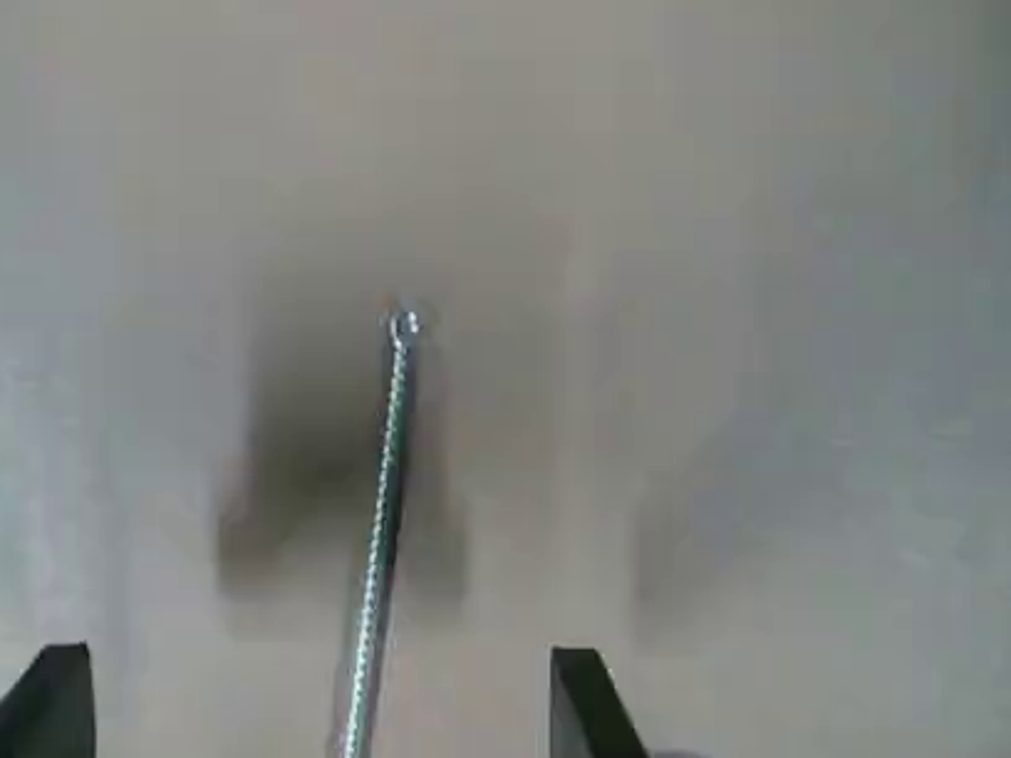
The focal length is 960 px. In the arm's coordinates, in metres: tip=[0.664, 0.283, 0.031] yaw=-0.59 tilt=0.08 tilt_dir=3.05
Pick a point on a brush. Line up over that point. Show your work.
Brush: pixel (377, 583)
Where the gripper would land: (342, 610)
Offset right in the picture ≈ 0.007 m
Offset up in the picture ≈ 0.006 m
Picture right, in the arm's axes = (cos(yaw), sin(yaw)) = (cos(-0.59), sin(-0.59)) = (0.831, -0.556)
Picture up, in the arm's axes = (-sin(yaw), cos(yaw)) = (0.556, 0.831)
Move = offset right × picture right + offset up × picture up = 0.007 × (0.831, -0.556) + 0.006 × (0.556, 0.831) = (0.009, 0.001) m
New position = tip + move = (0.664, 0.283) + (0.009, 0.001) = (0.673, 0.284) m
Distance to move = √(0.009² + 0.001²) = 0.009 m
Already lined up (within 0.02 m)? 0.009 < 0.02, so yes
